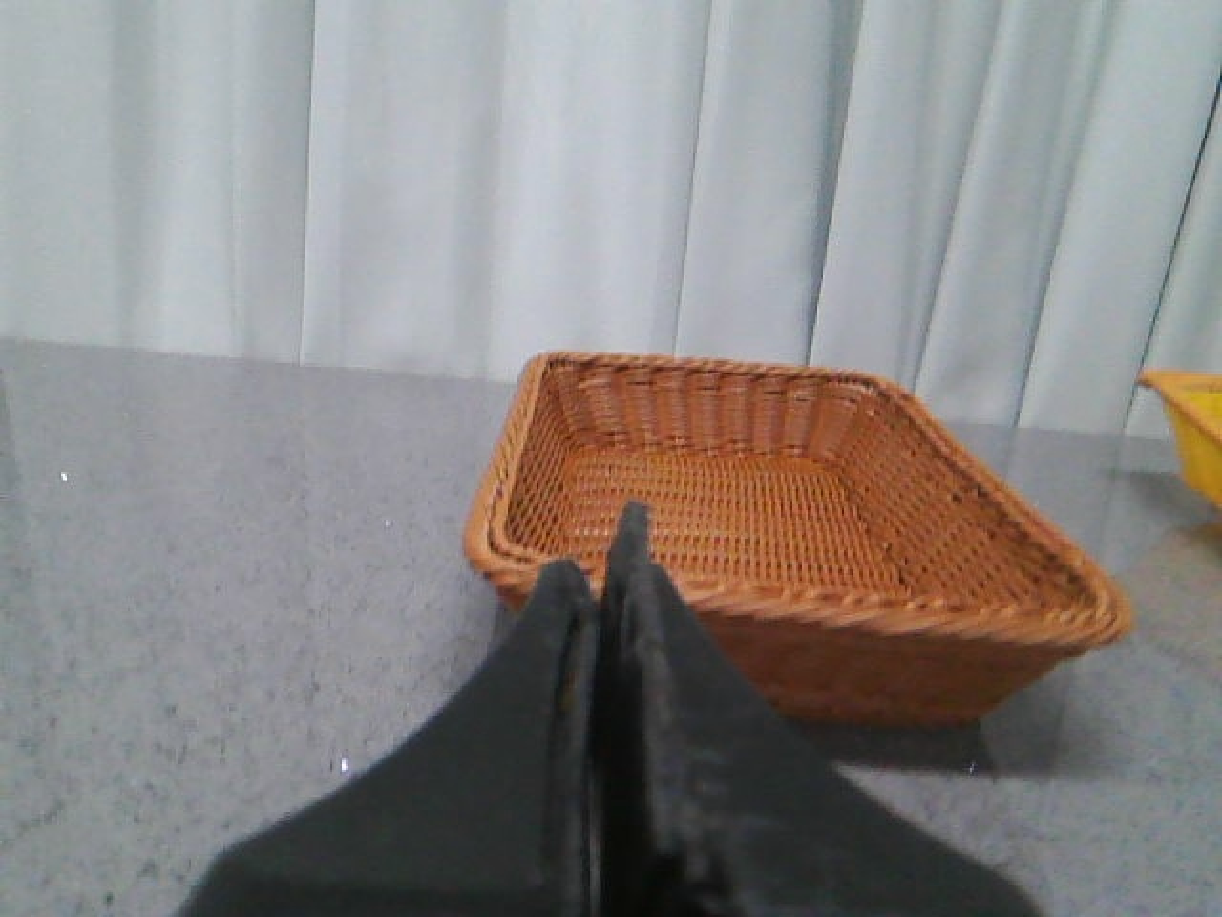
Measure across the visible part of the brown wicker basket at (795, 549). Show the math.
True size ≈ 27.7 cm
Edges: (506, 421), (1097, 645)
Apparent size = √((1097 - 506)² + (645 - 421)²) = 632 px
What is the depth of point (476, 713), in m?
0.08
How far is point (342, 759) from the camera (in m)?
0.32
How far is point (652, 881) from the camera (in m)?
0.07
